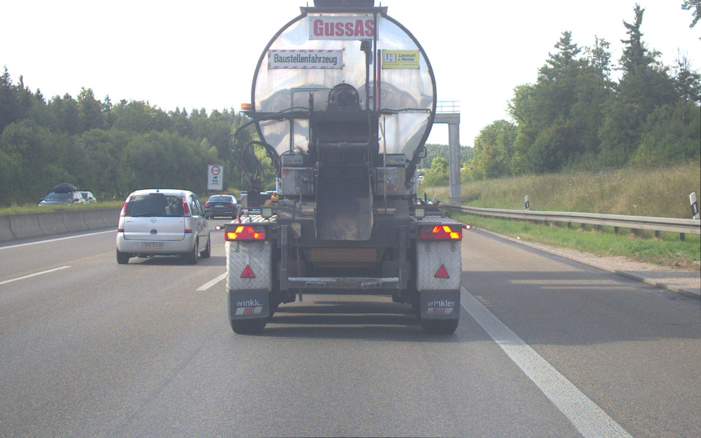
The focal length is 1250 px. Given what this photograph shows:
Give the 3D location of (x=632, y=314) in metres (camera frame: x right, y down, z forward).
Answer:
(3.57, 1.24, 15.70)

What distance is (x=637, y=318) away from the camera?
15259 millimetres

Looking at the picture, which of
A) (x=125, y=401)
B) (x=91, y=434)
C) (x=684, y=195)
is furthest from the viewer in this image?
(x=684, y=195)

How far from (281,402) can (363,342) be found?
3.48m

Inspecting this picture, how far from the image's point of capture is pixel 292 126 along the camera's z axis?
13.2m

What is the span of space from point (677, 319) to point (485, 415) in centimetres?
709

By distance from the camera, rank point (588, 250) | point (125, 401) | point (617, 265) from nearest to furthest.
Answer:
point (125, 401) → point (617, 265) → point (588, 250)

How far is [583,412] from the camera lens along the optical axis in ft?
28.4

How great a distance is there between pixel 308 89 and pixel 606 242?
1996 centimetres

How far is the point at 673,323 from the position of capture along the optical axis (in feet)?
47.6

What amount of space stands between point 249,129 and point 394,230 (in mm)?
1803

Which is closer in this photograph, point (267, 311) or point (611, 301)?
point (267, 311)

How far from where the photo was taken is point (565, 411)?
8.68 metres

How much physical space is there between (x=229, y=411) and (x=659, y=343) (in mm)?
5697

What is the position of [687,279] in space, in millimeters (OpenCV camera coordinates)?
(5841, 1110, 21528)

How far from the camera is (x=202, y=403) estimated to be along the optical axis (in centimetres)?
902

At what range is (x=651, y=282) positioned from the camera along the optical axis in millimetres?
21608

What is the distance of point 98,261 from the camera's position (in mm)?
27026

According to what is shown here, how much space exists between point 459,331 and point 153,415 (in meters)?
5.07

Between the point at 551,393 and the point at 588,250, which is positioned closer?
the point at 551,393

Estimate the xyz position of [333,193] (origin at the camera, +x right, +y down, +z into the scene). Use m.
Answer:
(-0.15, -0.22, 13.00)

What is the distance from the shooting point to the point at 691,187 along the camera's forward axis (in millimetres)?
41315

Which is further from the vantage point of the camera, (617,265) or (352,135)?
(617,265)
